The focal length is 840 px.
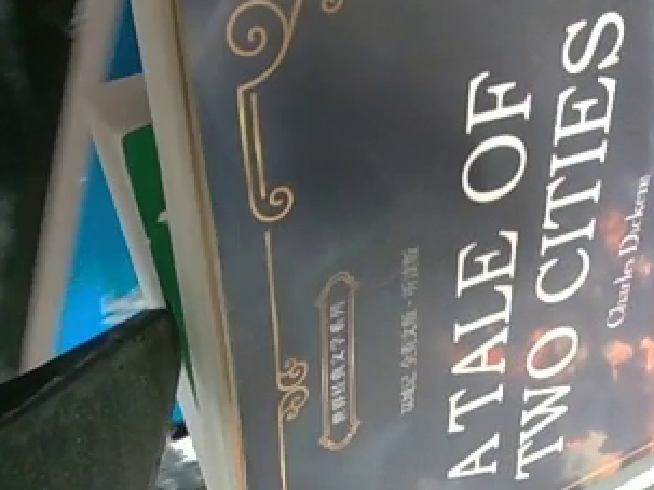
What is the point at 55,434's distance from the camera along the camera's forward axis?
0.105 metres

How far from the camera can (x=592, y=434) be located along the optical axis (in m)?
0.192

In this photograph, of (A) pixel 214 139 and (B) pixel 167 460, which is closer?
(A) pixel 214 139

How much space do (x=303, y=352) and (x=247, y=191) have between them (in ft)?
0.109

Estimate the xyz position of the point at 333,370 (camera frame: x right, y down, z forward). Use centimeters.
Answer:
(0.1, 2.1, 14.4)

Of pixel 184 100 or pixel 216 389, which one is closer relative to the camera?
pixel 184 100

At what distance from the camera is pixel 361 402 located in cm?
15.1

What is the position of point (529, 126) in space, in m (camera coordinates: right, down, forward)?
(0.033, -0.020, 0.135)

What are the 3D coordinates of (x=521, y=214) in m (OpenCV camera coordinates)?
(0.034, -0.005, 0.145)

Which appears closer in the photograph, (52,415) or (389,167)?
(52,415)

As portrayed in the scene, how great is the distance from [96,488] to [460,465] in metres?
0.081

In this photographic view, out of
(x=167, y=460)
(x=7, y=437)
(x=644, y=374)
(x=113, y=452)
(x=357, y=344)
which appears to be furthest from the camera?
(x=167, y=460)

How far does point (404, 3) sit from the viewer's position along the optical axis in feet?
0.374

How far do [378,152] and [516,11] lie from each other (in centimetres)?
3.0

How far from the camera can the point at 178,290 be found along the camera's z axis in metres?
0.151

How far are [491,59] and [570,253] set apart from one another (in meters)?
0.048

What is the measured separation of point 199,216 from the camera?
11.9cm

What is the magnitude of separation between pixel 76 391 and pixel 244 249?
2.9 centimetres

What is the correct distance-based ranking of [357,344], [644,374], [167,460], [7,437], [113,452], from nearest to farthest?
[7,437], [113,452], [357,344], [644,374], [167,460]

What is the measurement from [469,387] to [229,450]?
1.83 inches

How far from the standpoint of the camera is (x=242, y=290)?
0.128 metres

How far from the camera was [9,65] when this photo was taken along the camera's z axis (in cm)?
16.5

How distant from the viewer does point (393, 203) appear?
0.132 m
